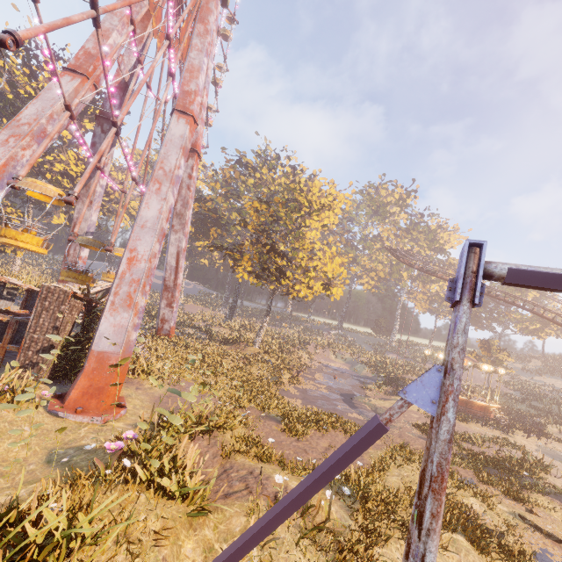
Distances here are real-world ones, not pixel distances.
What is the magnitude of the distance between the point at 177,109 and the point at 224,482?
735 inches

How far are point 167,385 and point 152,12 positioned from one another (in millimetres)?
22922

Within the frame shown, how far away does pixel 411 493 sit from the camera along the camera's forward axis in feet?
32.2

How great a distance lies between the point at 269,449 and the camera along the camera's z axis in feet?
32.2

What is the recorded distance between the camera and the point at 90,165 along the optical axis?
12.2 metres

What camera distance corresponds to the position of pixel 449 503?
938 cm

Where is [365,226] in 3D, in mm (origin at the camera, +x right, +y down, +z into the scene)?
(21486, -13693, 71250)

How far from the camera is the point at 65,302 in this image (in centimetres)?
1139

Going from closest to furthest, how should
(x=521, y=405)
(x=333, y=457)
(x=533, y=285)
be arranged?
(x=533, y=285)
(x=333, y=457)
(x=521, y=405)

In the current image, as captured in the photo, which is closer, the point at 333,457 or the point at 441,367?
the point at 441,367

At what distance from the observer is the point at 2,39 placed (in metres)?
6.84

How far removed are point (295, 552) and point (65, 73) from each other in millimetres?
23144

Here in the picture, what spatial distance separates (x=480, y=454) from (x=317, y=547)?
14014mm

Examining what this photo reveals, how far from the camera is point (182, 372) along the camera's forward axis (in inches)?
668

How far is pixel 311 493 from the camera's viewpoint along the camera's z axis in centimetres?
206

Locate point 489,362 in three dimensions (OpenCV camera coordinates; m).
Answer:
(30.31, 11.81, 40.84)

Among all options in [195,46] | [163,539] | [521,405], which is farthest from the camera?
[521,405]

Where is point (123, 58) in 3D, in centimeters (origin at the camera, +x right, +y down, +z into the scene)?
(-1108, -1565, 1975)

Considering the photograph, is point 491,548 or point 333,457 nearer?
point 333,457

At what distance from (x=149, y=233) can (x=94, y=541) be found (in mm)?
11450

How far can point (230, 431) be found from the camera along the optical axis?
1102 centimetres

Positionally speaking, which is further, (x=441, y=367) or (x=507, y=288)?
(x=507, y=288)

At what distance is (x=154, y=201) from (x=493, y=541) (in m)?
18.9
